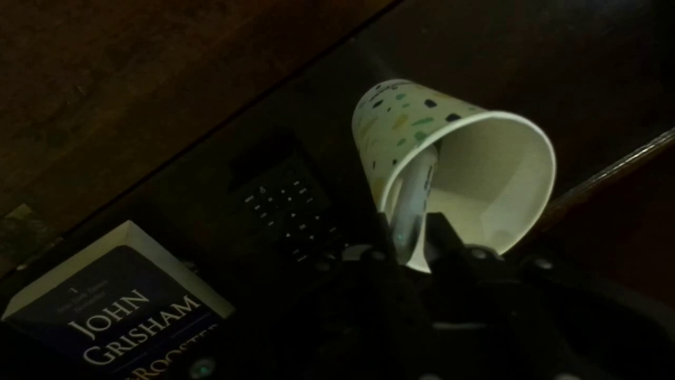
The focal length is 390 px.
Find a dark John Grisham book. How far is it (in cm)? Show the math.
Location: (120, 309)
Edge pixels: (76, 359), (168, 251)
Apparent size = √((168 - 76)² + (359 - 251)²) = 142 px
True size ≈ 10.8 cm
Depth = focal length · true size / apparent size = 390 · 10.8 / 142 = 29.7 cm
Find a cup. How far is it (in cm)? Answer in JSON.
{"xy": [495, 167], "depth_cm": 21.2}
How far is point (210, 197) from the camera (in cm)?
27.6
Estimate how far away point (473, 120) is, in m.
0.159
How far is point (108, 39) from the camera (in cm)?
21.6
